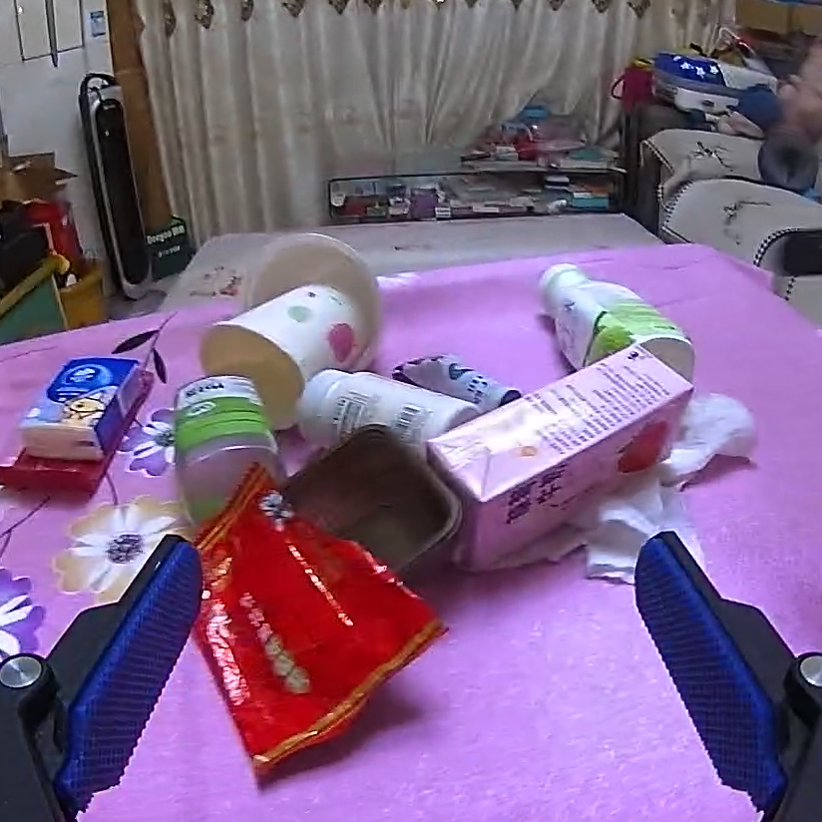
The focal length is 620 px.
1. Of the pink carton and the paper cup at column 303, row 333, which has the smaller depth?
the pink carton
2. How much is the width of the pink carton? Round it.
about 5 cm
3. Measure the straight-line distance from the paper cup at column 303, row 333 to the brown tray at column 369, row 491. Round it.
about 11 cm
